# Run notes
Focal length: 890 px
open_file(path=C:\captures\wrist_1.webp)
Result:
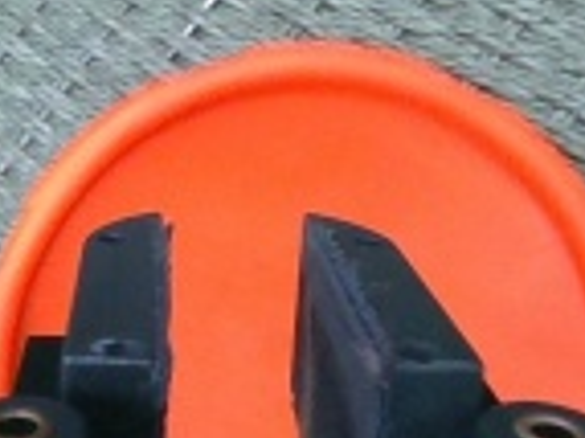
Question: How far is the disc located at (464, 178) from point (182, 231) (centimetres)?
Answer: 7.1 centimeters

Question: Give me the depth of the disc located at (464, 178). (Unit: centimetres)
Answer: 22.7 centimeters

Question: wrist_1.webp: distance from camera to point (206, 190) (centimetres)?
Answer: 23.0 centimeters

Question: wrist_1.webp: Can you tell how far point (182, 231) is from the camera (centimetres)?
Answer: 22.8 centimeters

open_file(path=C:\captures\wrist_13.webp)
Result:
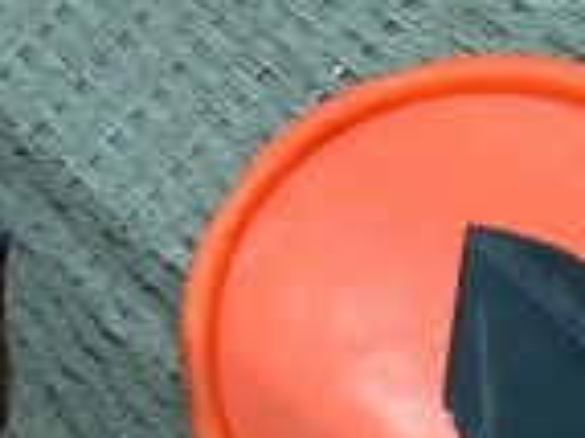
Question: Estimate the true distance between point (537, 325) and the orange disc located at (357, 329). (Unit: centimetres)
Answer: 14.7 centimeters

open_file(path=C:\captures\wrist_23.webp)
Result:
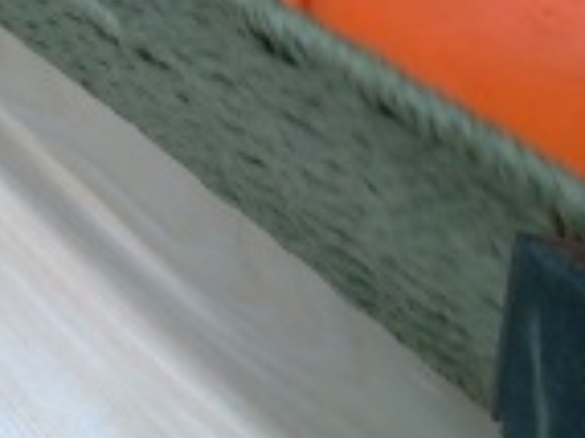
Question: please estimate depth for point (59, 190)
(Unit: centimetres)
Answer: 29.1 centimeters

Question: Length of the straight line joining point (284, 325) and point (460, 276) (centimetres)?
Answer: 9.1 centimeters

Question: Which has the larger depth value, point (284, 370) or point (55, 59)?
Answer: Point (55, 59)

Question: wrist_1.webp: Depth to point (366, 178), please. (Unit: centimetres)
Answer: 22.9 centimeters

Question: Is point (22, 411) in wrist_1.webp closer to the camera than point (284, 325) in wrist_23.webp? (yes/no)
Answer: Yes

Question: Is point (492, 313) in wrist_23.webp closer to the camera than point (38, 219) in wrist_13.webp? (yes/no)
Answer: Yes

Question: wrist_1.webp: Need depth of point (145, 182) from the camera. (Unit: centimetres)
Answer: 23.1 centimeters

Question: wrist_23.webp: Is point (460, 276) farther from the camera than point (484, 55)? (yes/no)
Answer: No

